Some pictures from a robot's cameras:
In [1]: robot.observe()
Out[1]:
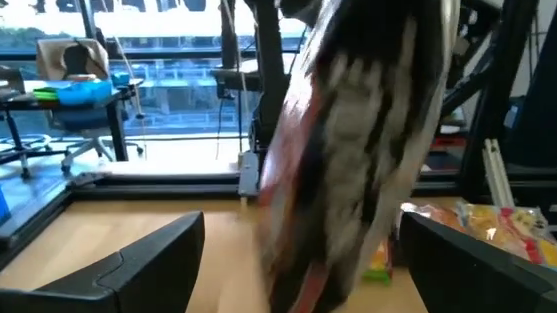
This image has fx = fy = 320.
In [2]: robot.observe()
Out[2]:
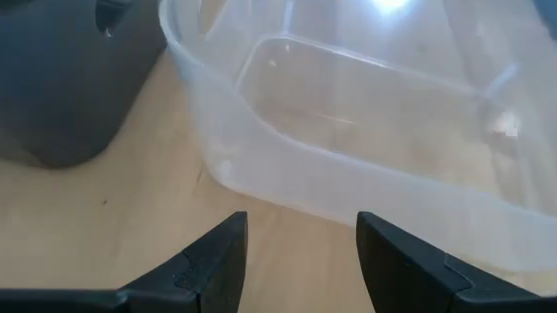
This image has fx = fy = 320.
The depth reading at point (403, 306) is seven centimetres.
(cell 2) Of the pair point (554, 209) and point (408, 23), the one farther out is point (408, 23).
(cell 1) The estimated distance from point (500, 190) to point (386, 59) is fifty-seven centimetres.
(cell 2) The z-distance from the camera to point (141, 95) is eighteen centimetres.
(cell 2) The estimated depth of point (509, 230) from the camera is seventeen centimetres.
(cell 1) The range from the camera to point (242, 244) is forty-six centimetres.
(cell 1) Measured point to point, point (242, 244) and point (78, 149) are three hundred five centimetres apart.
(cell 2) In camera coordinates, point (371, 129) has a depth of twenty centimetres.
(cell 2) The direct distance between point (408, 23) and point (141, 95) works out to twenty-one centimetres.
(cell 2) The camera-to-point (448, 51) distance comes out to twenty-five centimetres.
